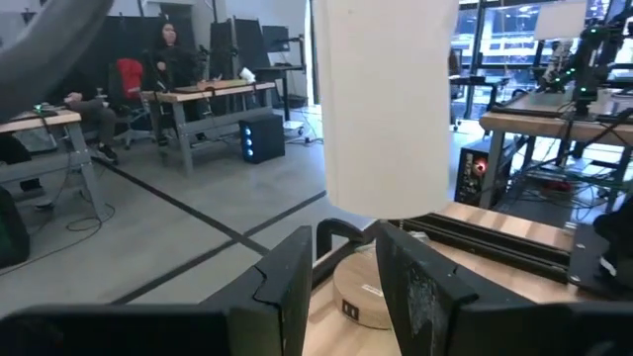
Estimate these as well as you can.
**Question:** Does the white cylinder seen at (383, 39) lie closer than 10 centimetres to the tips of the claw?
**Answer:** no

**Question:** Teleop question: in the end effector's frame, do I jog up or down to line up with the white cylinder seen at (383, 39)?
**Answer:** up

